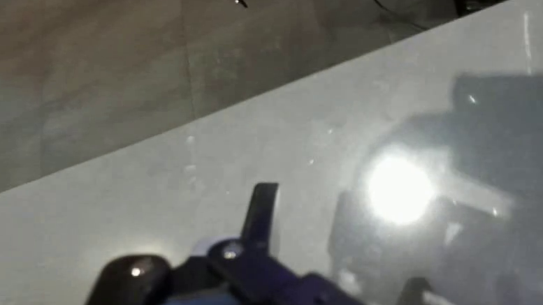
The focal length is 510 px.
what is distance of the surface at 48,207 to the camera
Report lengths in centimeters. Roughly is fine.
Along the camera's viewing axis, the surface at 48,207 is 34 centimeters out.

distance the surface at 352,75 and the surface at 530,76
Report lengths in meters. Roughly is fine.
Measured in 3D, the distance from the surface at 352,75 to the surface at 530,76 is 0.09 meters.

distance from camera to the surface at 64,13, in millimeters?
Looking through the camera, the surface at 64,13 is about 1627 millimeters away.

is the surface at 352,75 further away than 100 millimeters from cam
yes

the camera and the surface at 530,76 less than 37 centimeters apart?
yes

